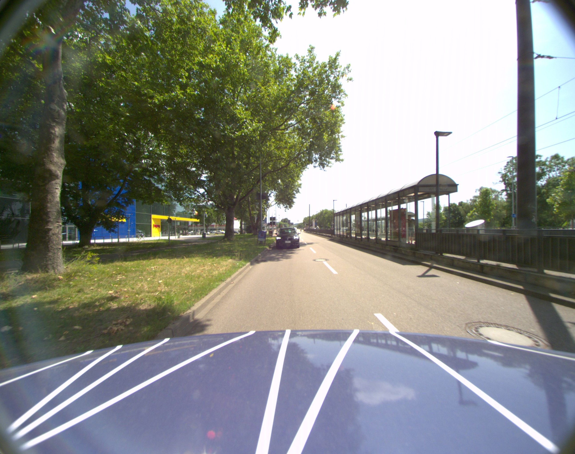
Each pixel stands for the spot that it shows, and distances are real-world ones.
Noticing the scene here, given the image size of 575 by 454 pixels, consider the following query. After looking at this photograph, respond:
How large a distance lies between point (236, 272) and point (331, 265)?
397 cm

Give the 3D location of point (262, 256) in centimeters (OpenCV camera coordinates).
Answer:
(-159, 167, 1257)

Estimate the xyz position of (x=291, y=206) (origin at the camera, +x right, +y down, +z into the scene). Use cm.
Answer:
(64, -457, 4124)

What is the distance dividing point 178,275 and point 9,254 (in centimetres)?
2021

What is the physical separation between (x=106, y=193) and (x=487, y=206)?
57.3 m

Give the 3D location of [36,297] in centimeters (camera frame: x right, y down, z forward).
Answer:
(-546, 148, 437)

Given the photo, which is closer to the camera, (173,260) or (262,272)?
(262,272)

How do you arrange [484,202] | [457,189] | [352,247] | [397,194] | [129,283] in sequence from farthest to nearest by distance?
[484,202] → [352,247] → [397,194] → [457,189] → [129,283]

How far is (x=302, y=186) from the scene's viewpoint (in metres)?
40.3

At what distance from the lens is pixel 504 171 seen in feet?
145

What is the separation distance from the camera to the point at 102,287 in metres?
5.14

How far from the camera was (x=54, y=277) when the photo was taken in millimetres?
5186

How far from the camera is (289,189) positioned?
4221 centimetres

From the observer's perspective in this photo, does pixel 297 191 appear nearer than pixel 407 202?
No

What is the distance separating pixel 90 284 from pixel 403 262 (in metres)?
10.5

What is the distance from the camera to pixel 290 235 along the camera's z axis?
16.4 metres

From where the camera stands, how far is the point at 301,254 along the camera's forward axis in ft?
41.7

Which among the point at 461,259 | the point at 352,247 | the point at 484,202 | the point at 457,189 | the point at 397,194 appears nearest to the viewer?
the point at 461,259

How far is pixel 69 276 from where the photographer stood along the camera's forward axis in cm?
549

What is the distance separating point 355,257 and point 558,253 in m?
6.86

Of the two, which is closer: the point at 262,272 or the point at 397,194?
the point at 262,272

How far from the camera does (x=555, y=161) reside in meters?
37.5

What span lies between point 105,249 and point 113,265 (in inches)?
570
